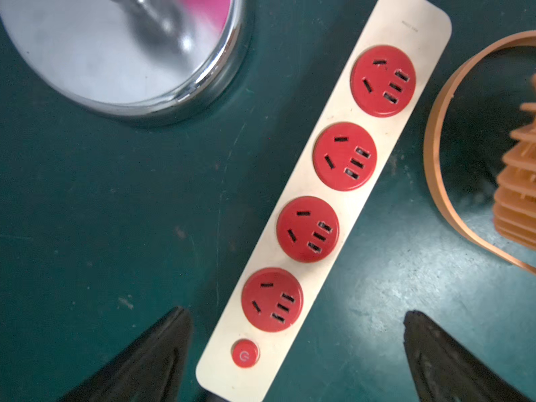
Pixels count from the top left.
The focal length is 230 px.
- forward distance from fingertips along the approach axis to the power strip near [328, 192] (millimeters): 54
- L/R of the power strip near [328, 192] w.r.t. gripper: right
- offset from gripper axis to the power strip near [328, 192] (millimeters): right by 17; up by 30
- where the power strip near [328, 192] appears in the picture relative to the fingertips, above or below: above
